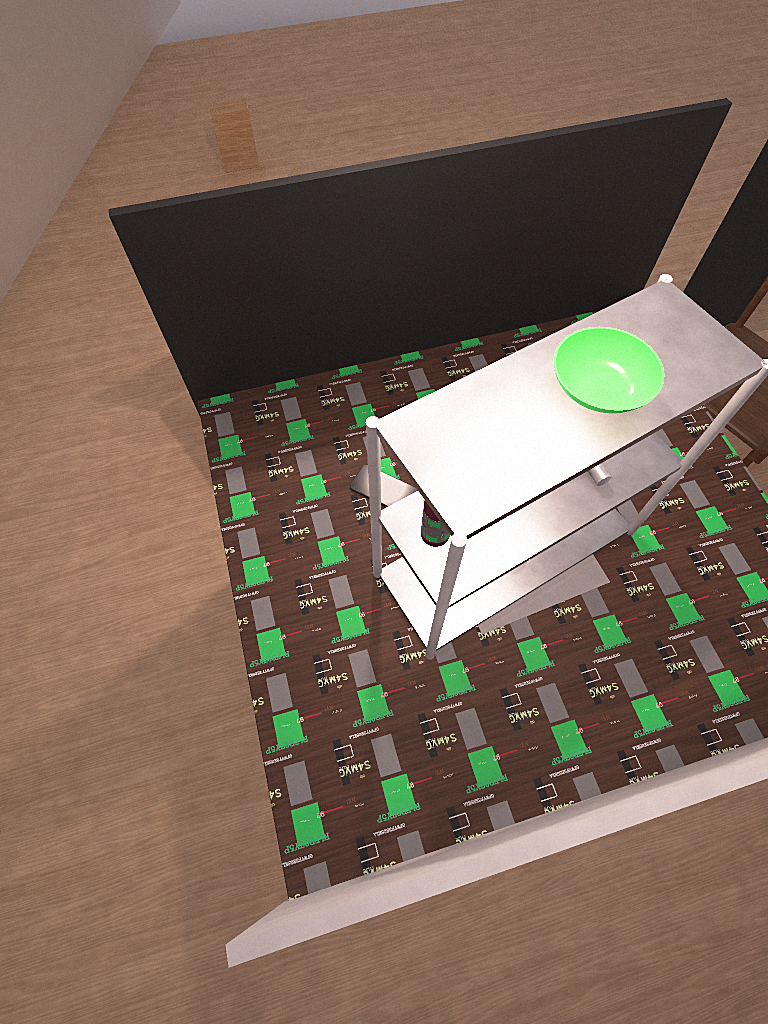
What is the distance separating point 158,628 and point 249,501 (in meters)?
1.081

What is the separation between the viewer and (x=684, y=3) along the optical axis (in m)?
4.320

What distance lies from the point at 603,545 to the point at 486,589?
26.8cm

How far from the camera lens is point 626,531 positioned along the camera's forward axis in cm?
124.1

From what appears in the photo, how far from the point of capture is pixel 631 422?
75.8 centimetres

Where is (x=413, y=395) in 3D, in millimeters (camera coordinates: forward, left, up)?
(1431, -71, 281)

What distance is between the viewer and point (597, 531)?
1.241 meters

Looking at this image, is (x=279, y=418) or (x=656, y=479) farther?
(x=279, y=418)

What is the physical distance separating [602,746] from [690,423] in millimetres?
781

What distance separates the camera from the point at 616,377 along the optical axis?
78.8 cm

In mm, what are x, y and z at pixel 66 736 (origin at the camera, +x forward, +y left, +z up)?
(1963, 1051, -743)

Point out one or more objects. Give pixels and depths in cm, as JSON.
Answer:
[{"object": "bowl", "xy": [608, 370], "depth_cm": 79.4}]

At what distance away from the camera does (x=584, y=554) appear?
1217 millimetres

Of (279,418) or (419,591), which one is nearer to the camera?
(419,591)

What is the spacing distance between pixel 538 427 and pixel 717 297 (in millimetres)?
2457

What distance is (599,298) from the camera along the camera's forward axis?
152.2 cm

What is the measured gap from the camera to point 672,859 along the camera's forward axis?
179.3 centimetres
